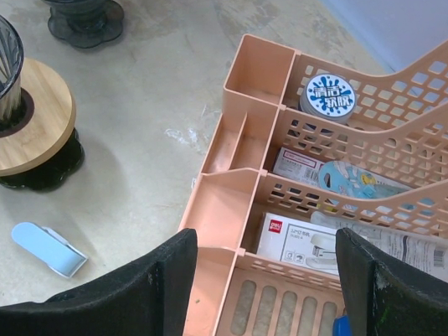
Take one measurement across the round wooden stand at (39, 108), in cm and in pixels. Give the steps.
True size ≈ 13.2 cm
Edges: (39, 61), (39, 189)
Size in the image = 189 − 61 = 128 px
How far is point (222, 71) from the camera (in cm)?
45.8
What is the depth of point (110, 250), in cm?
35.4
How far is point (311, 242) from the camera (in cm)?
34.1
